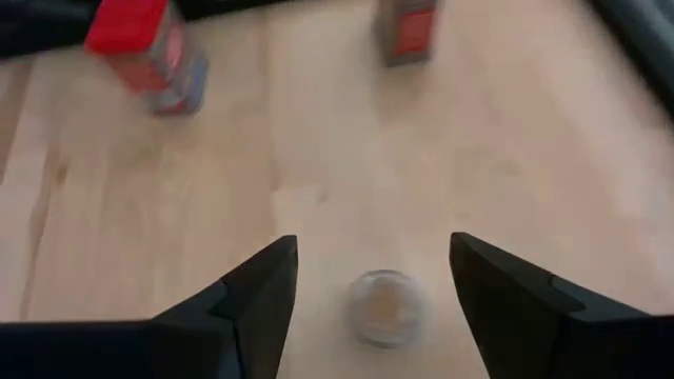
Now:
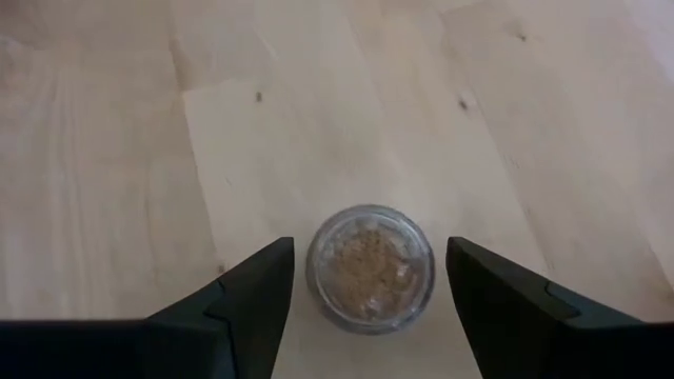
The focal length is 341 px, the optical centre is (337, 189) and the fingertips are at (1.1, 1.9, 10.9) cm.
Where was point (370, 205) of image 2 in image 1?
[388, 270]
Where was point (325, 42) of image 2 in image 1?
[370, 165]
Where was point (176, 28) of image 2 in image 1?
[275, 151]
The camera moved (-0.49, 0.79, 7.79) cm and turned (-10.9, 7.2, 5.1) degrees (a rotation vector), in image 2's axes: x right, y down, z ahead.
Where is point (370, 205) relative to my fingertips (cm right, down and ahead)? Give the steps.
Match in image 1: (388, 270)
Lens distortion: small
Without the rotation = (388, 270) rotated by (10.9, -7.2, -5.1) degrees = (348, 200)
Shift in x = 348 - 370 = -22 px
Pixels from centre = 348 - 337 = 11 px
Depth = (focal length × move right - pixels from centre × move ahead) / shift = (341 × (-0.49) - 11 × 7.79) / (-22) = (-167.09 - 85.69) / (-22) = -252.78 / (-22) = 11.5 cm
Right of the camera = (x - centre x) × depth / focal length = (370 - 337) × 11.5 / 341 = 1.1 cm
Down from the camera = (y - centre y) × depth / focal length = (205 - 189) × 11.5 / 341 = 0.5 cm
From the fingertips = (right, down, depth) - fingertips = (1.1, 0.5, 11.5) - (1.1, 1.9, 10.9) = (0.0, -1.4, 0.6) cm
Between the fingers? maybe
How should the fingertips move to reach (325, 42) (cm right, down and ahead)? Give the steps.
Match in image 1: (370, 165)
Lens distortion: small
Without the rotation = (370, 165) rotated by (10.9, -7.2, -5.1) degrees = (322, 97)
Shift in y = 97 - 42 = 55 px
Pixels from centre = 97 - 189 = -92 px
Depth = (focal length × move down - pixels from centre × move ahead) / shift = (341 × 0.79 - (-92) × 7.79) / 55 = (269.39 - (-716.68)) / 55 = 986.07 / 55 = 17.9 cm
Right of the camera = (x - centre x) × depth / focal length = (325 - 337) × 17.9 / 341 = -0.6 cm
Down from the camera = (y - centre y) × depth / focal length = (42 - 189) × 17.9 / 341 = -7.7 cm
From the fingertips = (right, down, depth) - fingertips = (-0.6, -7.7, 17.9) - (1.1, 1.9, 10.9) = (-1.7, -9.6, 7.0) cm
Between the fingers? no
